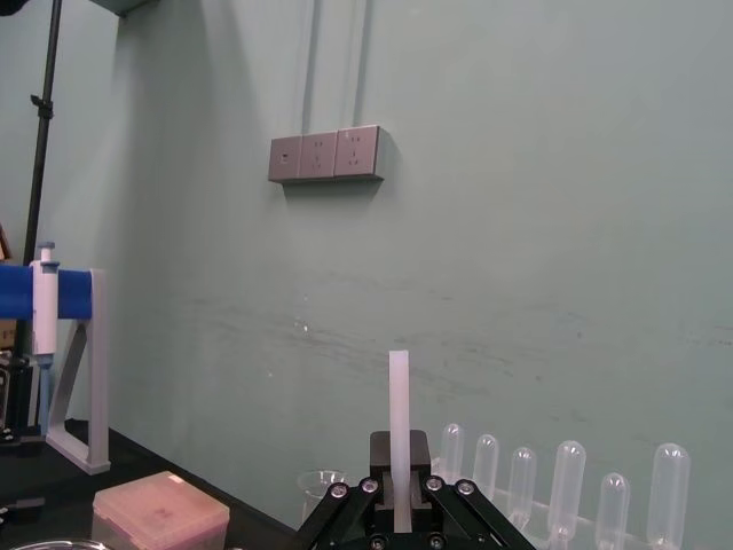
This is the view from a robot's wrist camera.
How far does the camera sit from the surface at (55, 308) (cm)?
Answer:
57.9
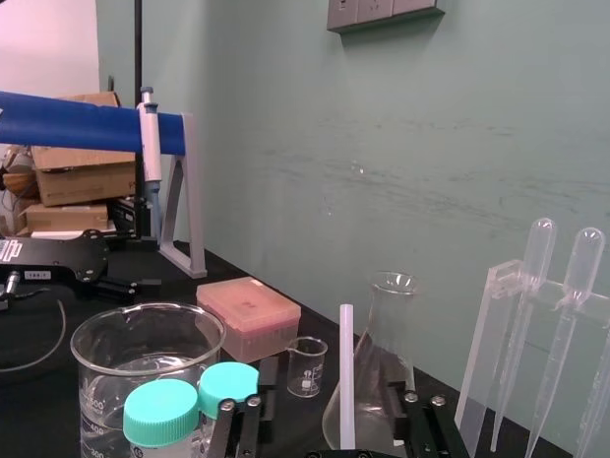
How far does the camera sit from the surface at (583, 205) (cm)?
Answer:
54.1
